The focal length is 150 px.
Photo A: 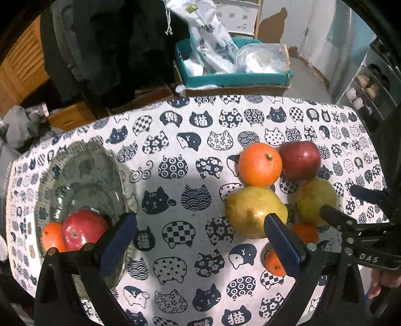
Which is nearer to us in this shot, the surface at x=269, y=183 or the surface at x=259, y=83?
The surface at x=269, y=183 sits closer.

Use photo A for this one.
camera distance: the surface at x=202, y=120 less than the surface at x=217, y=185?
no

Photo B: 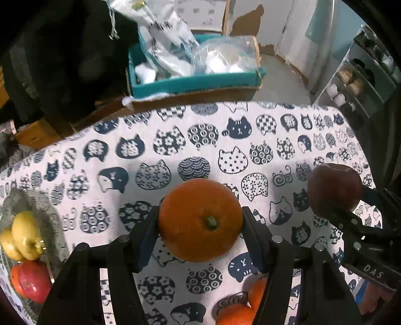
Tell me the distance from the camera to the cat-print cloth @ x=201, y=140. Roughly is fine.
Looks like 0.20 m.

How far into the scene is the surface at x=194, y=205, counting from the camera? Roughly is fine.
0.09 m from the camera.

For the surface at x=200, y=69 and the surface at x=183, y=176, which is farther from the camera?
The surface at x=200, y=69 lies farther out.

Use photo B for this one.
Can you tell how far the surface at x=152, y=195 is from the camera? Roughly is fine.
It's 0.17 m away.

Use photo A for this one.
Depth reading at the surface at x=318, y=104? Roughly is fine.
The depth is 0.27 m.

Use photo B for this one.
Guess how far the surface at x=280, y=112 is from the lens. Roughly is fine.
0.23 m.

